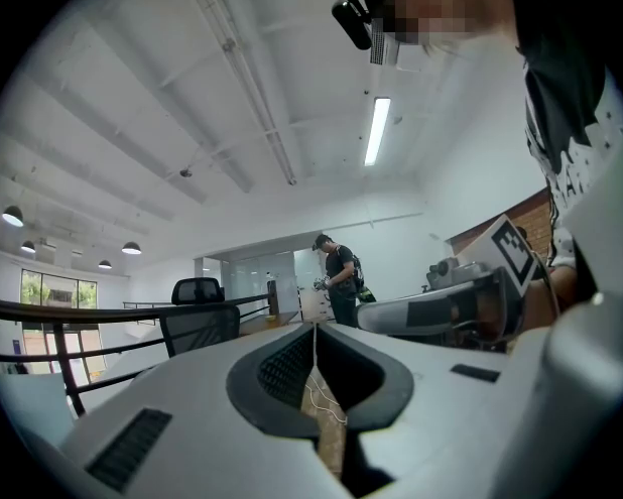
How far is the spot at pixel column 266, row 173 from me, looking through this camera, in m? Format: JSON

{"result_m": 3.128}

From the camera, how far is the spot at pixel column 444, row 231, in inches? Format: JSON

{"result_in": 98.7}

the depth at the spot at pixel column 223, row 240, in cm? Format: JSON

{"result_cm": 343.4}

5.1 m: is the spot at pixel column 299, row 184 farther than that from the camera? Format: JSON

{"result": false}

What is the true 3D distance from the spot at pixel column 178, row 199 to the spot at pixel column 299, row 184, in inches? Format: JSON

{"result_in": 127.0}

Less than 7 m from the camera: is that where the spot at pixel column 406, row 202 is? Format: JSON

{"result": true}

